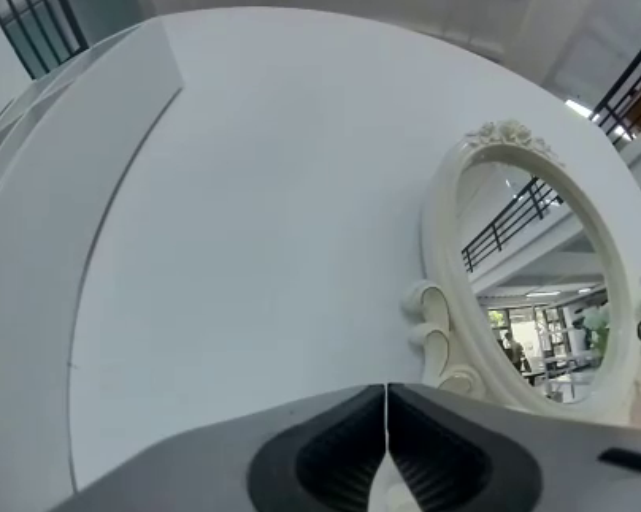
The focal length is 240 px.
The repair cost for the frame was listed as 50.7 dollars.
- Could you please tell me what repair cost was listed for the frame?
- 50.7 dollars
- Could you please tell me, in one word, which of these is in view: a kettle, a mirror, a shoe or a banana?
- Mirror
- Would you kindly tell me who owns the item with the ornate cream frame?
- I'm sorry, but the photo can't show who owns it.
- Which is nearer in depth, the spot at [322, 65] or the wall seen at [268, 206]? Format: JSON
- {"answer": "wall seen at [268, 206]"}
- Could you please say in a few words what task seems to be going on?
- Unclear; the gripper looks closed and idle.
